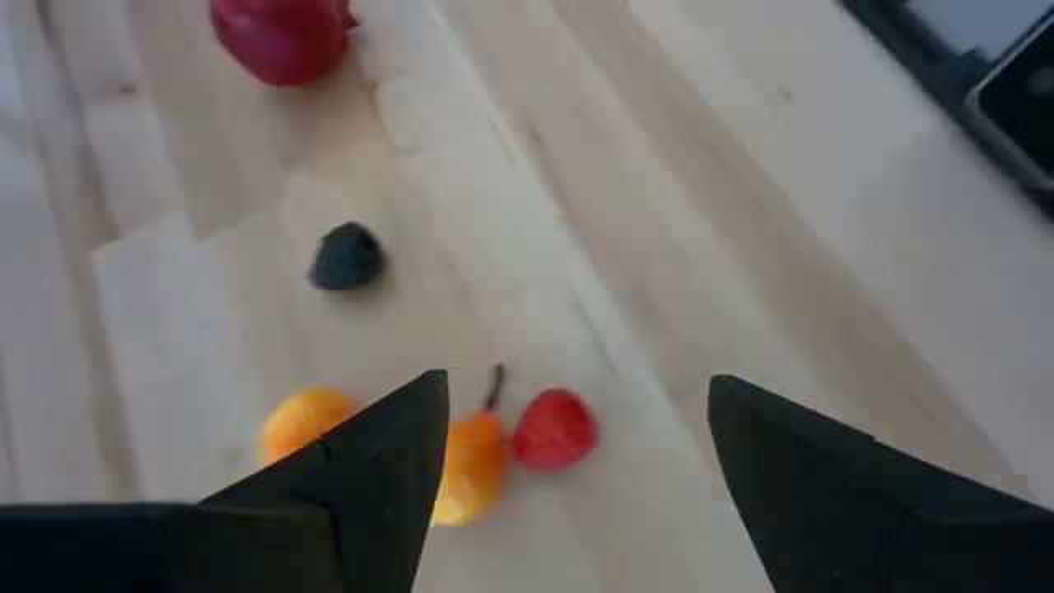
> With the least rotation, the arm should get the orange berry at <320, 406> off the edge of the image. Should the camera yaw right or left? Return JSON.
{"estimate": "right"}
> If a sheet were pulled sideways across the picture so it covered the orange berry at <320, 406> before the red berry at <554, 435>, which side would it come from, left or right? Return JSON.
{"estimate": "left"}
